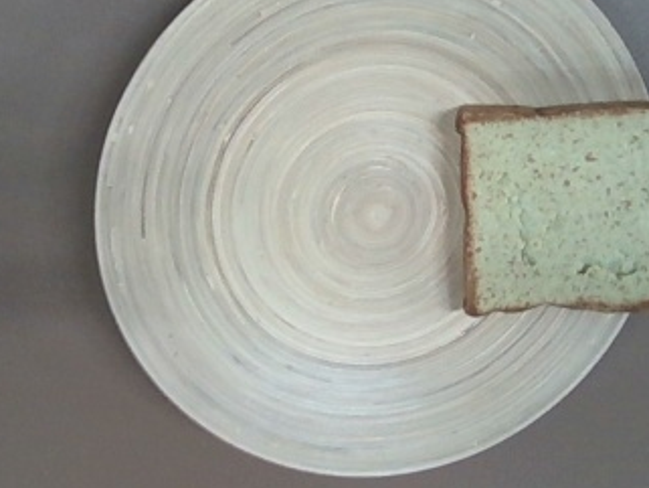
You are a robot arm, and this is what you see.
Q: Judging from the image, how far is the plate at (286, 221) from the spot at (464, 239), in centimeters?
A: 9.8
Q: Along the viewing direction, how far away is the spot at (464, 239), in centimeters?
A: 44.1
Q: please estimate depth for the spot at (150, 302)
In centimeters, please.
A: 41.3
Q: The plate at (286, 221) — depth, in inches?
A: 17.1
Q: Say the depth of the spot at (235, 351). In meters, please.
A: 0.442
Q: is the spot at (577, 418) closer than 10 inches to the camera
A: No.
